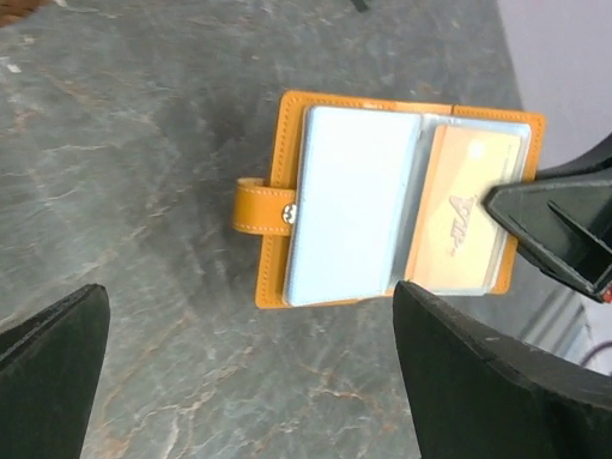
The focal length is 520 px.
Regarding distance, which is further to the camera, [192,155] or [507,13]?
[507,13]

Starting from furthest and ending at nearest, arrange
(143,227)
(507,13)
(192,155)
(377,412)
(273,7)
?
(507,13) > (377,412) > (273,7) > (192,155) > (143,227)

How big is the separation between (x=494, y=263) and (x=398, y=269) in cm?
6.3

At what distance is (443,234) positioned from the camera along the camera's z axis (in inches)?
10.92

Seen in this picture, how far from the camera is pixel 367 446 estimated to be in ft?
1.117

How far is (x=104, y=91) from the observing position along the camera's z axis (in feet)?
0.760

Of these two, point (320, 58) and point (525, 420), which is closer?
point (525, 420)

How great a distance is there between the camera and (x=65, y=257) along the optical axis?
0.679 feet

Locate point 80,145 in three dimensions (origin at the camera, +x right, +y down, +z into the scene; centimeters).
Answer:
(-9.9, -3.7, 21.9)

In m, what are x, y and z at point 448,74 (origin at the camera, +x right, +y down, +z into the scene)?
(0.136, -0.150, 0.516)

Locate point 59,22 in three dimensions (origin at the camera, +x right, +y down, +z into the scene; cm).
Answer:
(-10.9, -9.2, 21.9)

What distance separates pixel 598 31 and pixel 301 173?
1.862 ft

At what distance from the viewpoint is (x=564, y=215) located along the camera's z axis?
292 millimetres

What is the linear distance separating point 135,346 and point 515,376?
18.1 centimetres

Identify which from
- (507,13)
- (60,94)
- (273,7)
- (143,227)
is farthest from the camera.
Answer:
(507,13)

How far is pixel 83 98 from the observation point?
8.77 inches

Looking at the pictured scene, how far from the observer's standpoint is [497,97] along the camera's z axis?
609 mm

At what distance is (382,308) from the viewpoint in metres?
0.377

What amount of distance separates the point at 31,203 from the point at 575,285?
0.289m

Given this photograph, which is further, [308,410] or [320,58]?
[320,58]

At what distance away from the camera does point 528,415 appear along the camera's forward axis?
3.10 inches

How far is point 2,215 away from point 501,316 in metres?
0.466

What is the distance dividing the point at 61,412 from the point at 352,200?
0.165 m
